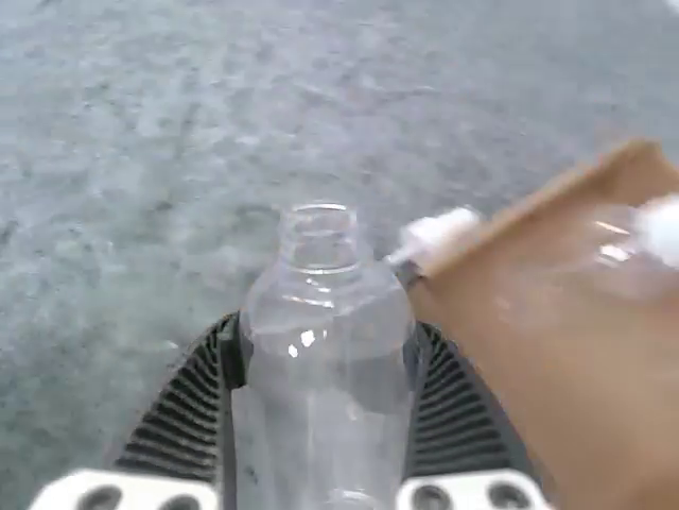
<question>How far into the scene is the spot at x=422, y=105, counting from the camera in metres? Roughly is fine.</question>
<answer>0.33 meters</answer>
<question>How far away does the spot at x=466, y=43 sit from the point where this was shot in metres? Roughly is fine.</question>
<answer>0.36 meters</answer>
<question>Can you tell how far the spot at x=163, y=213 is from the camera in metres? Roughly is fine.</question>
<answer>0.27 meters</answer>
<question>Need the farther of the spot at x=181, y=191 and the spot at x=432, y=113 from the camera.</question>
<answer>The spot at x=432, y=113</answer>
